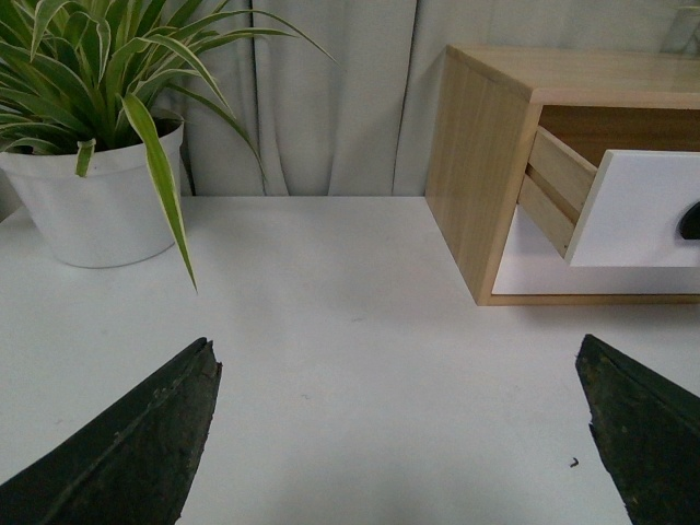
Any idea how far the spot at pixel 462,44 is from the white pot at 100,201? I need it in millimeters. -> 438 millimetres
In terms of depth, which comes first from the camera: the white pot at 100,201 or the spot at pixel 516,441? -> the spot at pixel 516,441
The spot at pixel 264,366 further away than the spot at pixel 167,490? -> yep
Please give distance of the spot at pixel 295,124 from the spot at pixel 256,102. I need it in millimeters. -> 56 millimetres
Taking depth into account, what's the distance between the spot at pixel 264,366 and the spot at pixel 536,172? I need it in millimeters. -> 267 millimetres
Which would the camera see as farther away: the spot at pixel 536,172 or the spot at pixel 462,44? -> the spot at pixel 462,44
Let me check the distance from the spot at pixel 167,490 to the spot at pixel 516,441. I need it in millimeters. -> 288 millimetres
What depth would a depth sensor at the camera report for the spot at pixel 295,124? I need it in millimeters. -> 563 millimetres
